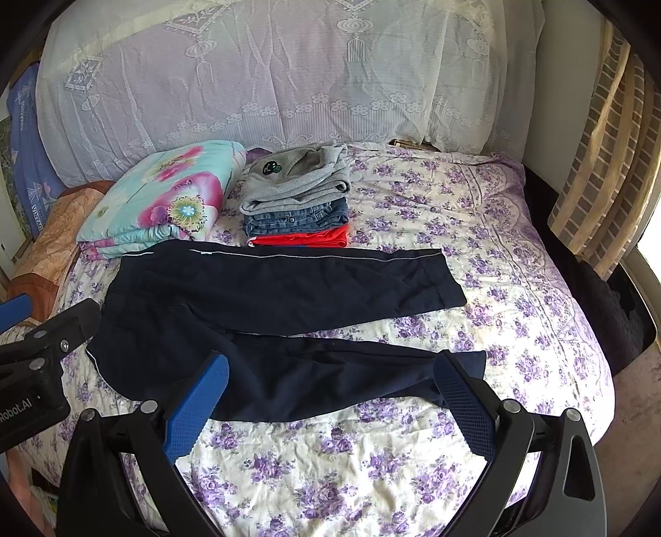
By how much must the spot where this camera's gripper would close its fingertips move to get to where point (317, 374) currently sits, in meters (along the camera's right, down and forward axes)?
(-0.023, 0.095, 0.212)

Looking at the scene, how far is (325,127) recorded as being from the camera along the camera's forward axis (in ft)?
2.23

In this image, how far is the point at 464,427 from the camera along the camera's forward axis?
7.6cm

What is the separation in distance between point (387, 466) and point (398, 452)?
0.03 metres

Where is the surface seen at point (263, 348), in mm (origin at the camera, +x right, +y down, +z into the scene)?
(-108, 105, 378)

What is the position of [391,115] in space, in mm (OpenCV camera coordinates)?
(176, -494, 627)

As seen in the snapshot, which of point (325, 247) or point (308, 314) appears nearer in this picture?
point (308, 314)

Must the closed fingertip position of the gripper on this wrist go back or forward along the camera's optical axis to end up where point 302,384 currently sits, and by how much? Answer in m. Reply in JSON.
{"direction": "forward", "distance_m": 0.200}

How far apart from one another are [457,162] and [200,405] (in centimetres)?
89.6

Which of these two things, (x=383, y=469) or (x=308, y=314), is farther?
(x=308, y=314)

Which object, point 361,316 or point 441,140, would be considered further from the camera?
point 441,140

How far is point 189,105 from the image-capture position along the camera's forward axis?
55.6cm

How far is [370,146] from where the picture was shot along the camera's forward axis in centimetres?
69.6

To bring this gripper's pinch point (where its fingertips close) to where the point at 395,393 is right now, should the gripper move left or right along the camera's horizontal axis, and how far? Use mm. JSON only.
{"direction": "right", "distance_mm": 92}

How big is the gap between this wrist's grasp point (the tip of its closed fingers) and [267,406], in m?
0.23

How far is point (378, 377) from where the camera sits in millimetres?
338

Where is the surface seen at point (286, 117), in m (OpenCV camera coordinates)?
(-0.144, -0.505, 0.663)

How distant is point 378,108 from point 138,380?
85.9 centimetres

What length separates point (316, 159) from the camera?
49.8 cm

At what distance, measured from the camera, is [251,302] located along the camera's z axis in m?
0.42

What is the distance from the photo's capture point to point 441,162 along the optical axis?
70.2 cm

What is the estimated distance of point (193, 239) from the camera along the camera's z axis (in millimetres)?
480

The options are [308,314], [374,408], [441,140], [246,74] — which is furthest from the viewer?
[441,140]

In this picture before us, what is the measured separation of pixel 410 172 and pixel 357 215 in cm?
23.0

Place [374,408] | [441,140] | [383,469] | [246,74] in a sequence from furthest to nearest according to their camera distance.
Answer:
[441,140] → [246,74] → [374,408] → [383,469]

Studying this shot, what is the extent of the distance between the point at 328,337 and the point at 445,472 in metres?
0.29

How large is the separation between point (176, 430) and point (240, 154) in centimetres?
80.7
